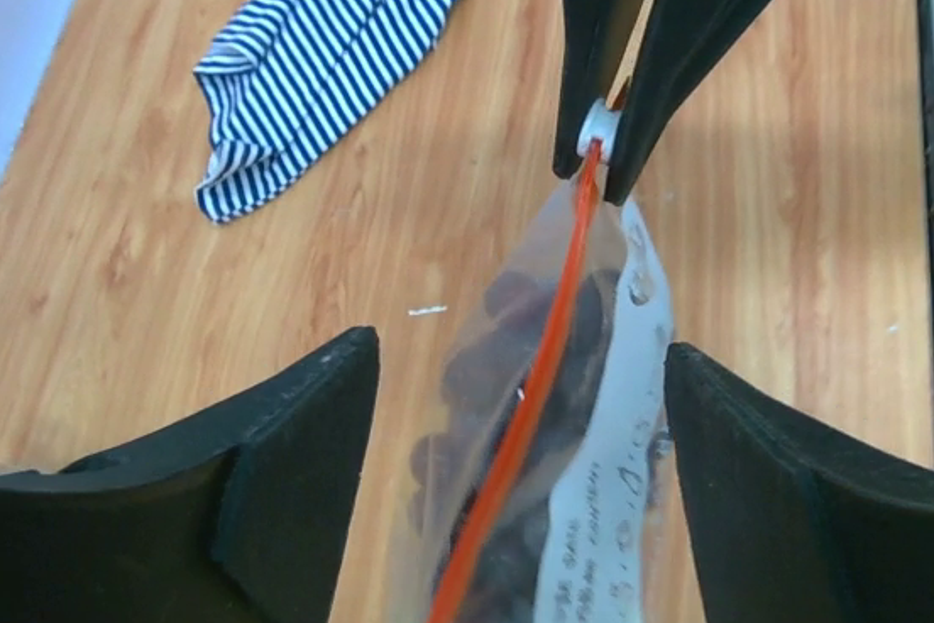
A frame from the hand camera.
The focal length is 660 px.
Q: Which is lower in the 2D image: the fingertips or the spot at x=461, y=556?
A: In the 2D image, the spot at x=461, y=556 appears lower than the fingertips.
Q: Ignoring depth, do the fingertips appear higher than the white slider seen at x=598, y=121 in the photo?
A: No.
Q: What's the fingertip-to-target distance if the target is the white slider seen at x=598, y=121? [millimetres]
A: Distance is 59 millimetres.
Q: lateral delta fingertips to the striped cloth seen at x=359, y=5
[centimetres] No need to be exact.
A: It comes to 13 centimetres to the left.
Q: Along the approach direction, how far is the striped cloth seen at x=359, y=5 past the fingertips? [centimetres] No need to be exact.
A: 39 centimetres along the approach axis.
